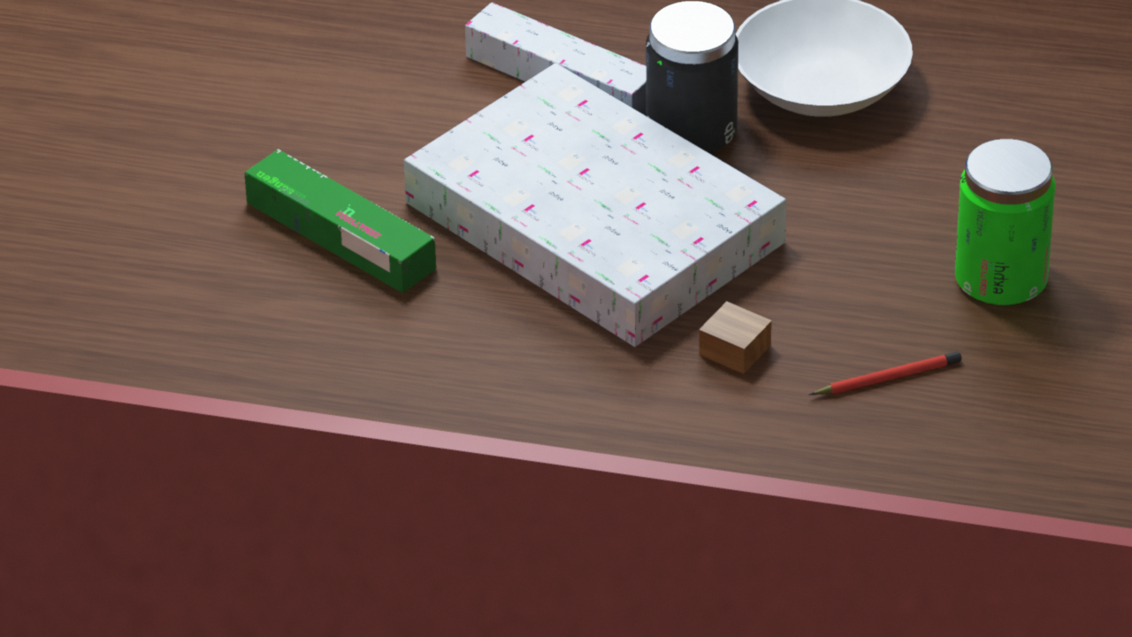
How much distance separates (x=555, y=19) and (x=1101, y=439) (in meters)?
0.75

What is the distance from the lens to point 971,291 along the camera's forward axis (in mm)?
3805

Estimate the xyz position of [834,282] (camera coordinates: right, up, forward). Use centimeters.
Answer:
(23.6, 3.1, 383.3)

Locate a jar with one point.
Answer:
[693, 73]

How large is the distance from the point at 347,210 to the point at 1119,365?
0.69m

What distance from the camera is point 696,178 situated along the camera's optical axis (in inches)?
152.14

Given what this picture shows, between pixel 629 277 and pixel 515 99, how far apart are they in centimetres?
26.8

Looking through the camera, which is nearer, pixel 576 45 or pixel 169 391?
pixel 169 391

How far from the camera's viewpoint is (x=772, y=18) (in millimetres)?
4065

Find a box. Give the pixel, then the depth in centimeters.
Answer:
(340,220), 384.8 centimeters

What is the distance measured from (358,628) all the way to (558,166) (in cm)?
47.6

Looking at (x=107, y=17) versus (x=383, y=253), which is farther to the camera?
(x=107, y=17)

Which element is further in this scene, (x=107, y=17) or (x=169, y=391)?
(x=107, y=17)

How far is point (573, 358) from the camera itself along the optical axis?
3762mm

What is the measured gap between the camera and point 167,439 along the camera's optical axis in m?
3.58

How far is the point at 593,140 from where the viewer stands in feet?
12.82

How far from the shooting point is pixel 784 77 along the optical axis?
4.05 m

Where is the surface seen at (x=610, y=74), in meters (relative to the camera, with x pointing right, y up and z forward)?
(0.041, 0.223, 3.999)

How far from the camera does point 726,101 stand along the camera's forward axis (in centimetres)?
393.8
